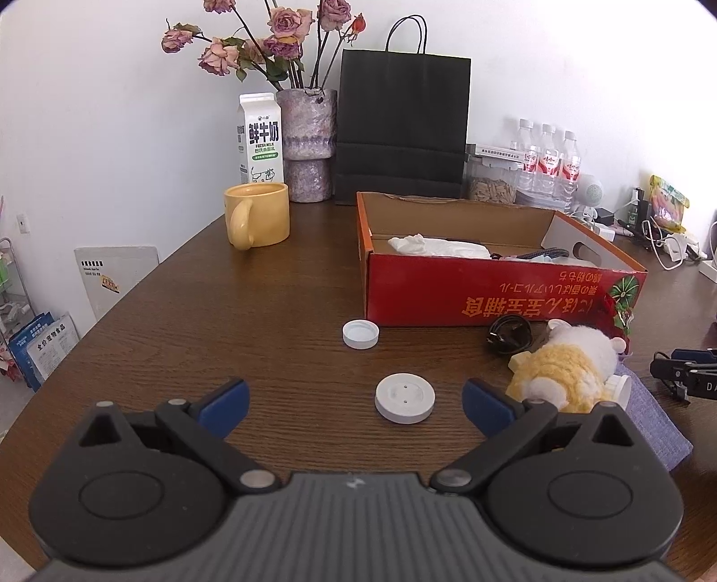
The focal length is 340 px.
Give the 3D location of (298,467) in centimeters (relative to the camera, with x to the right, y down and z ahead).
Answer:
(-3.4, 9.8, 17.5)

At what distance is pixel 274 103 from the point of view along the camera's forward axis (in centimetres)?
54.4

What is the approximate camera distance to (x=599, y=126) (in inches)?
23.51

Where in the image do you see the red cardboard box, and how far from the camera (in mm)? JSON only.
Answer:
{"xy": [494, 291], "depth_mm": 276}

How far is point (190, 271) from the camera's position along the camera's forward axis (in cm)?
38.8

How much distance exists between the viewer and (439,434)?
198 mm

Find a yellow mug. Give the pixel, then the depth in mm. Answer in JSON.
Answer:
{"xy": [256, 215], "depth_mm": 426}

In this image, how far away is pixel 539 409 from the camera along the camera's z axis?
0.281ft

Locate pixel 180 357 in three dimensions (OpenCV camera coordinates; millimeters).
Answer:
(-148, 49, 252)

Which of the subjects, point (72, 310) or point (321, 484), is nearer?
point (321, 484)

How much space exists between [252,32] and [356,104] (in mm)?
340

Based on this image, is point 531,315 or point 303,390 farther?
point 531,315

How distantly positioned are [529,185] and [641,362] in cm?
52.7

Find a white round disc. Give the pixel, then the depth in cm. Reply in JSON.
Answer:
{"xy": [404, 399], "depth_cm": 21.2}

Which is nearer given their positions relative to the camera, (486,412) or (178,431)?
(178,431)

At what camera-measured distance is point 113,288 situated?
0.94 meters

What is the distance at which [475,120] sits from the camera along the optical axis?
25.43 inches

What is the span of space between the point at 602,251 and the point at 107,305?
54.65 inches

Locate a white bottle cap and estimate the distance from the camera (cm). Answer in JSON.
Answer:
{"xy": [360, 335], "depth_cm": 27.2}

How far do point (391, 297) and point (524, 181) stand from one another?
0.57 m

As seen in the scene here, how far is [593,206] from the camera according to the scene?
0.66m
